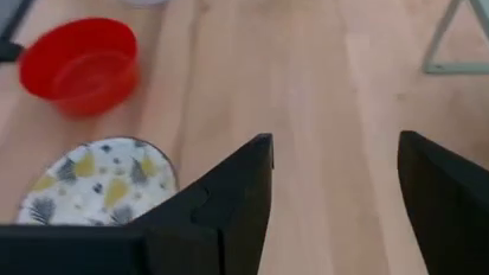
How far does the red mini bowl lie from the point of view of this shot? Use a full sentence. The distance from the camera to the red mini bowl is 0.446 m.
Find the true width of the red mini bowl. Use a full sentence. A gripper closing on the red mini bowl needs an opening of about 0.117 m.
